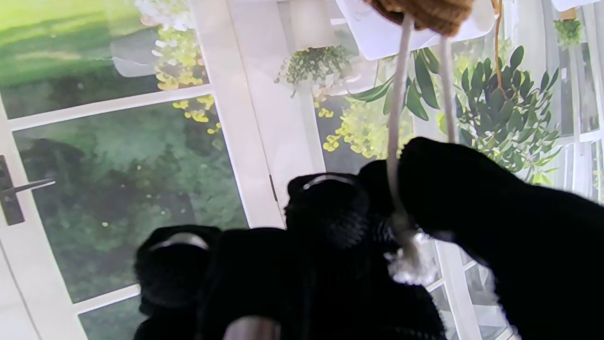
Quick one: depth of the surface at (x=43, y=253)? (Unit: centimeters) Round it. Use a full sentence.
The surface at (x=43, y=253) appears at a camera distance of 34 cm.

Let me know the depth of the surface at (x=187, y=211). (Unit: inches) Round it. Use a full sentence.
The camera sees the surface at (x=187, y=211) at a depth of 15 in.

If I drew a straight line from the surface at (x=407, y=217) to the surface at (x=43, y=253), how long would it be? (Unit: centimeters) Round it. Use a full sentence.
The vector from the surface at (x=407, y=217) to the surface at (x=43, y=253) has a length of 42 cm.

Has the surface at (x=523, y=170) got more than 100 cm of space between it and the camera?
No

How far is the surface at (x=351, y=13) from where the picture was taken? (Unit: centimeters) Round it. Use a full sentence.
The surface at (x=351, y=13) sits 44 cm from the camera.

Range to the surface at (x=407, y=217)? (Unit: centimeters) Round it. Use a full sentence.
The depth of the surface at (x=407, y=217) is 8 cm.

